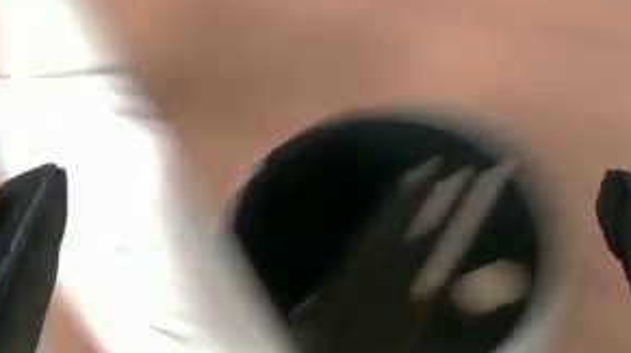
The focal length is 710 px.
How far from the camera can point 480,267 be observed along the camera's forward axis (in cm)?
28.0

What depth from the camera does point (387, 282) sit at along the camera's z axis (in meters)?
0.28

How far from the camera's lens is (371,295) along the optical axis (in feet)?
0.93

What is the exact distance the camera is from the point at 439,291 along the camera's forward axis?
10.95 inches

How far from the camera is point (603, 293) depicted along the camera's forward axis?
473 millimetres

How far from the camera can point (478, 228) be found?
0.951ft

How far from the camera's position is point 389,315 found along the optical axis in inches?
10.88

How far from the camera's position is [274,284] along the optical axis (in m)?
0.30

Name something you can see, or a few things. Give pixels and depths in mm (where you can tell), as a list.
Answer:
- knife (116, 230)
- holder (408, 306): 277 mm

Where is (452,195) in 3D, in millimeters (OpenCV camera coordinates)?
(57, 8, 301)
